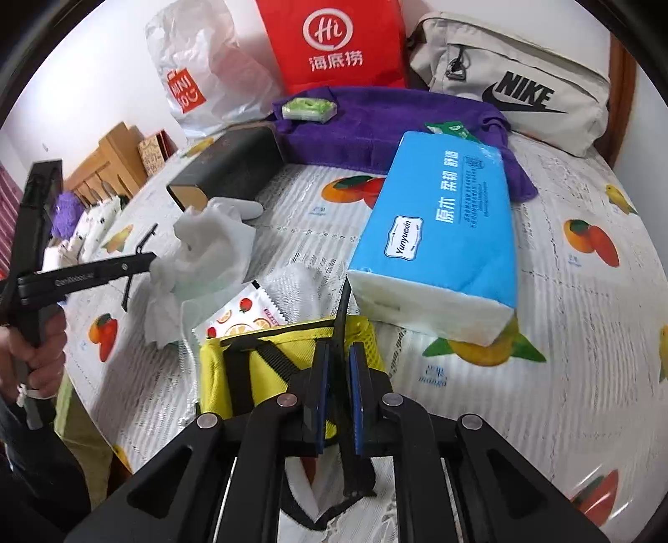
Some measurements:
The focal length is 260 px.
Query: Calculate the distance from point (503, 191) to the small yellow pouch seen at (259, 368). No need to be exact.
Result: The distance is about 18 cm.
Query: camera to point (212, 333) longer than camera to the small yellow pouch seen at (259, 368)? True or false?
Result: true
Query: From point (129, 375), how far is the blue tissue pack seen at (443, 233)? No need to be exact.
Result: Somewhere around 28 cm.
Query: What's the distance from my viewpoint to the blue tissue pack seen at (443, 233)? No need to be exact.
Result: Looks like 12 cm.
Query: What depth would a depth sensor at the camera report for point (503, 191)? No need to be exact.
Result: About 13 cm from the camera.
Query: Roughly how far is point (140, 337) from point (212, 333) in the actual scene? No need to be exact.
Result: My estimate is 11 cm.
Query: Check which of point (140, 337) and point (322, 493) is farther from the camera.
Result: Point (140, 337) is the more distant one.
Query: Let me know the depth of point (452, 345). No need to be exact.
Result: The camera is 15 cm from point (452, 345).
